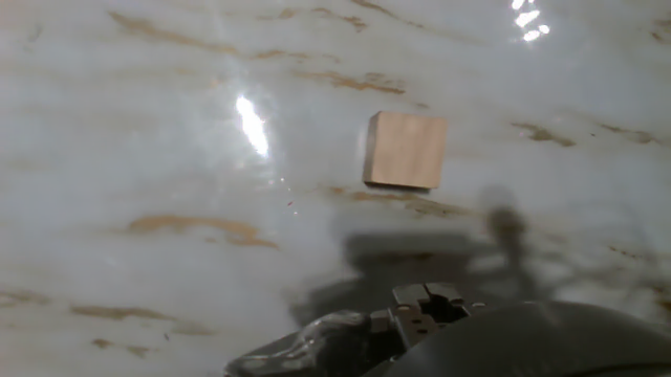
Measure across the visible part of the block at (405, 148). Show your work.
Physical size ≈ 4.9 cm
Edges: (401, 184), (409, 114)
Size in the image = √((409 - 401)² + (184 - 114)²) = 70 px
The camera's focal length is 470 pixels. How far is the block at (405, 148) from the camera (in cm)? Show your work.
Depth = focal length × physical size / size in the image = 470 × 4.9 / 70 = 32.9 cm
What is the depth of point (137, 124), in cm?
35.7
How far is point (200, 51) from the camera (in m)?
0.361
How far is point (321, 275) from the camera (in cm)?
37.4
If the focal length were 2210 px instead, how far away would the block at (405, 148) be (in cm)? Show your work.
Depth = focal length × physical size / size in the image = 2210 × 4.9 / 70 = 154.7 cm
